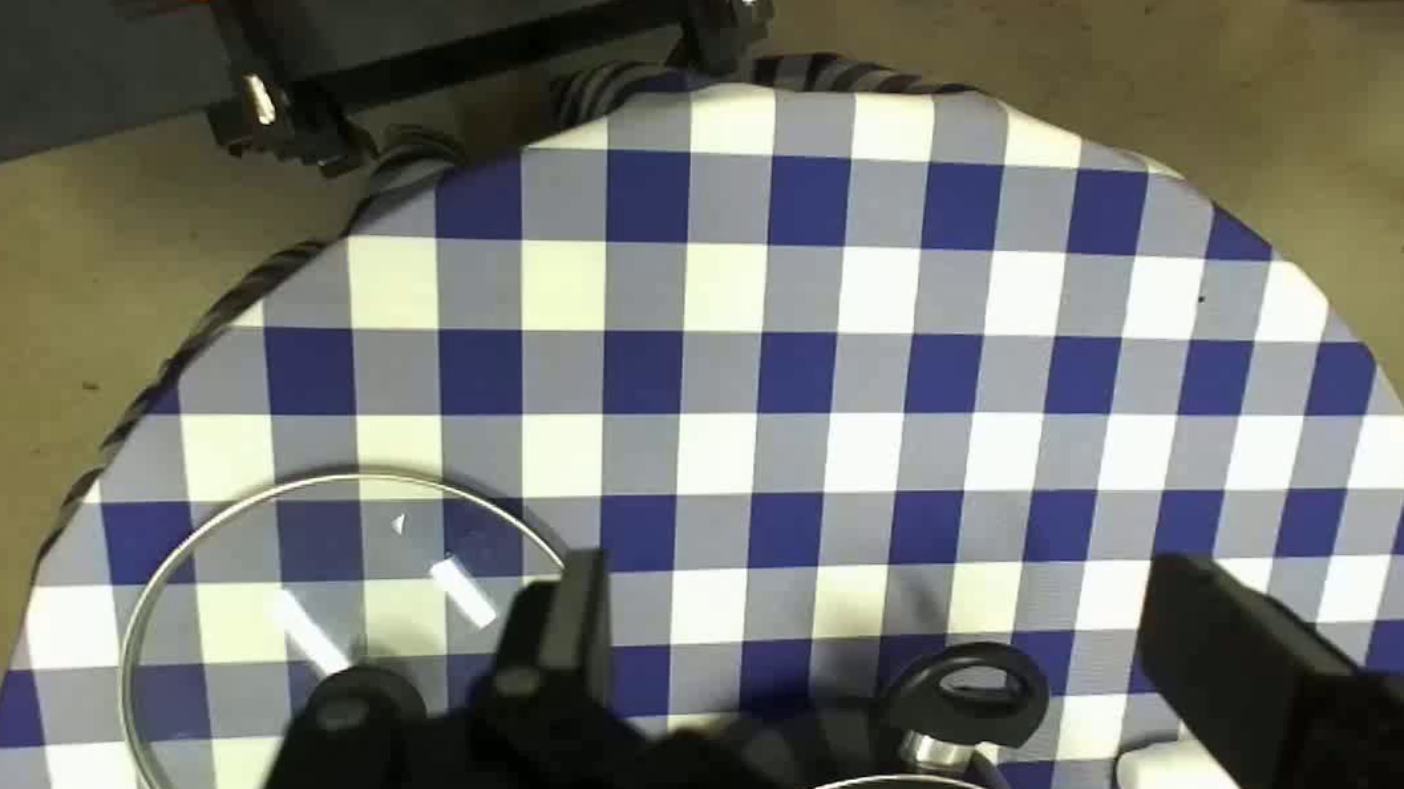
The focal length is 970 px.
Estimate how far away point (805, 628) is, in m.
0.55
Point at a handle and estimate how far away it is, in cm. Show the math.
Pixel: (950, 711)
Endpoints: (879, 711), (1047, 686)
Apparent span = sqrt((1047 - 879)^2 + (711 - 686)^2) = 170 px
Actual span: about 7.7 cm
Distance from the camera = focal length * actual span / apparent span = 970 * 7.7 / 170 = 43.9 cm
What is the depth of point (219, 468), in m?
0.48
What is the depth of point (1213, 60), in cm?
128.3
